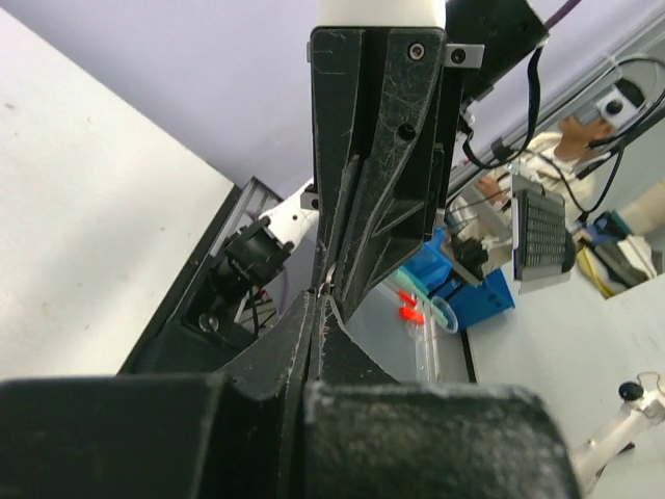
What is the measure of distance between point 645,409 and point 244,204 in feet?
2.736

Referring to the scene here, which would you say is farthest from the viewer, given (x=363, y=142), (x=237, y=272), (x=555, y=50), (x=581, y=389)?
(x=581, y=389)

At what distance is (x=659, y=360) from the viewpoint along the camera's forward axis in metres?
1.902

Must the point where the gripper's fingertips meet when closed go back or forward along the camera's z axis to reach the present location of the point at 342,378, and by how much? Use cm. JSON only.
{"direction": "back", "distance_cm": 7.5}

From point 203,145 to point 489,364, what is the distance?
2.384 m

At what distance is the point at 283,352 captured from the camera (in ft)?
0.296

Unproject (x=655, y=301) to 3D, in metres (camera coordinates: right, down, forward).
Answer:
(1.663, 0.244, 2.066)

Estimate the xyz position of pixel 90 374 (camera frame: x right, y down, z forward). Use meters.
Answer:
(-0.265, 0.133, 0.447)

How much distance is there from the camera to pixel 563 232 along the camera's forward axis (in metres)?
0.844

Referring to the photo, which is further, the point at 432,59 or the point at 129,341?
the point at 129,341

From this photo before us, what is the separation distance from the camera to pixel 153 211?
0.636 metres

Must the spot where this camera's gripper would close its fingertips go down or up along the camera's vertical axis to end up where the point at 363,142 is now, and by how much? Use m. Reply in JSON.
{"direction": "up", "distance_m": 0.066}

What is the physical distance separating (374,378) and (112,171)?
66.6 cm

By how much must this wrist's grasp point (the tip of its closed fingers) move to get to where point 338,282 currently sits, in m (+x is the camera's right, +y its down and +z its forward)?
(0.008, -0.007, 0.005)

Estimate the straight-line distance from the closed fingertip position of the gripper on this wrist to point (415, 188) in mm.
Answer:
81

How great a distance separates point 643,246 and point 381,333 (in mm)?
2308

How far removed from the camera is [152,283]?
565mm

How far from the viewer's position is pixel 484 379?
8.445 feet

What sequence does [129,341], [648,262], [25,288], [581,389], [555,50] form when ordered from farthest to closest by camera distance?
[648,262] > [581,389] > [555,50] > [129,341] > [25,288]

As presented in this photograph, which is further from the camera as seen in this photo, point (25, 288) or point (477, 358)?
point (477, 358)

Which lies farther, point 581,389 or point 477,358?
point 477,358

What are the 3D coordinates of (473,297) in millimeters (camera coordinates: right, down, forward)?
(921, 281, 2628)

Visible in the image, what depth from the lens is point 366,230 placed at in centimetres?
15.9

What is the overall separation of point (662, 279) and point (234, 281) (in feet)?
7.866

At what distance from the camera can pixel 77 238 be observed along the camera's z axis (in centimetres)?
52.5

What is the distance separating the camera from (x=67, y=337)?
17.76 inches

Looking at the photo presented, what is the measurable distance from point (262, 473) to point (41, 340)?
0.484 metres
